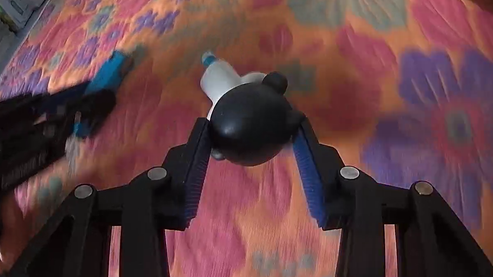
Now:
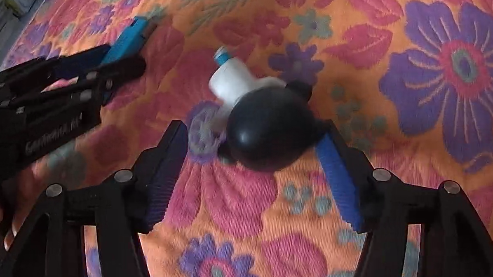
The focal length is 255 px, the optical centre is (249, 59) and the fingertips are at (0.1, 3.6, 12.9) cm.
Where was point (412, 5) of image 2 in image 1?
[408, 54]
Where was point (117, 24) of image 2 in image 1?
[100, 59]
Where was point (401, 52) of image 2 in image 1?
[390, 114]
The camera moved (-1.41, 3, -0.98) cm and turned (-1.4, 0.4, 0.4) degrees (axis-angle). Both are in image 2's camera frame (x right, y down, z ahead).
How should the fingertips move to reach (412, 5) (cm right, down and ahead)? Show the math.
Same point in image 1: (408, 54)
Lens distortion: too large to triangulate
Depth: about 14.7 cm
Right of the camera: about 11.3 cm
Down from the camera: about -3.8 cm
From the fingertips = (right, down, depth) - fingertips = (11.3, -3.8, 14.7) - (0.1, 3.6, 12.9) = (11.2, -7.4, 1.8) cm
Would closing now pinch that exact spot? no
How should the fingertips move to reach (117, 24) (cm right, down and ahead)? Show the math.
Same point in image 1: (100, 59)
Lens distortion: too large to triangulate
Depth: about 22.3 cm
Right of the camera: about -12.8 cm
Down from the camera: about -3.4 cm
From the fingertips = (right, down, depth) - fingertips = (-12.8, -3.4, 22.3) - (0.1, 3.6, 12.9) = (-12.9, -7.0, 9.4) cm
Would closing now pinch that exact spot? no
